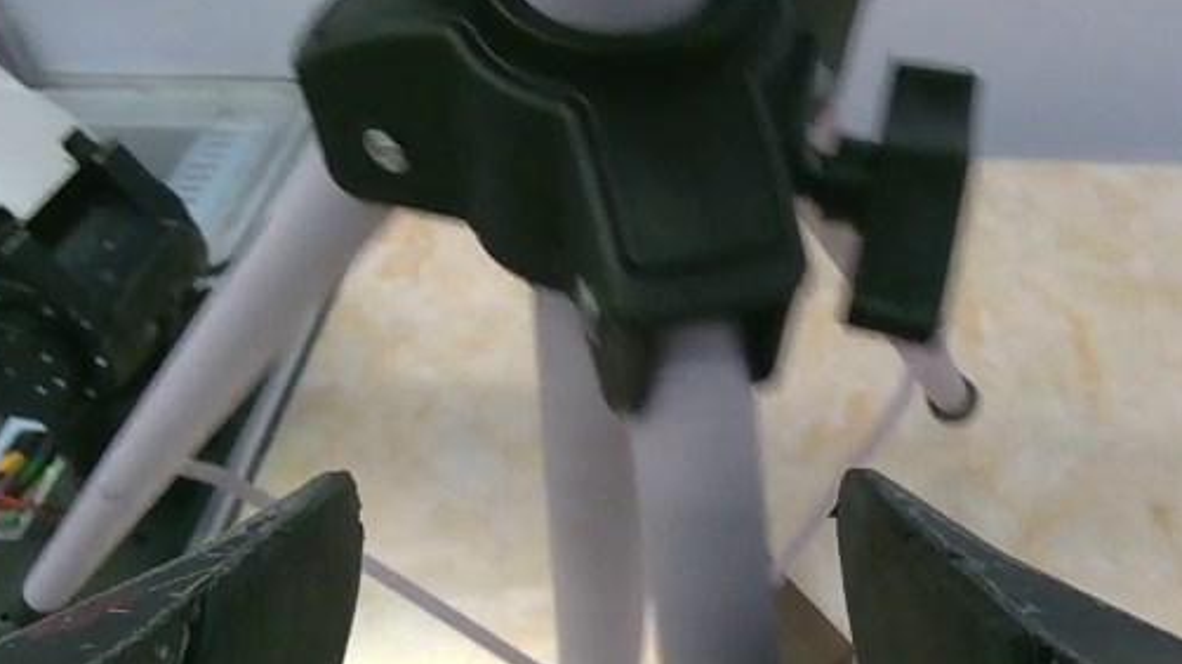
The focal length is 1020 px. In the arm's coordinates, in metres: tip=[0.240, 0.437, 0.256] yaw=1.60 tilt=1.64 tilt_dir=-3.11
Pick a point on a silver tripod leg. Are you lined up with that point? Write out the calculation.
Silver tripod leg: pixel (594, 573)
Going straight down, the gripper lands at: (599, 495)
Gap right in the picture: about -0.002 m
Gap up in the picture: about 0.011 m, ignoring height (the point only appears below the landing spot because of the viewpoint)
Picture right, in the arm's axes = (cos(yaw), sin(yaw)) = (cos(1.60), sin(1.60)) = (-0.029, 1.000)
Picture up, in the arm's axes = (-sin(yaw), cos(yaw)) = (-1.000, -0.029)
Move = gap right * picture right + gap up * picture up = -0.002 * (-0.029, 1.000) + 0.011 * (-1.000, -0.029) = (-0.011, -0.002) m
Target = tip + move = (0.240, 0.437) + (-0.011, -0.002) = (0.229, 0.435) m
Length of the move = sqrt((-0.011)^2 + (-0.002)^2) = 0.011 m
Lined up (within 0.02 m)? 0.011 < 0.02, so yes
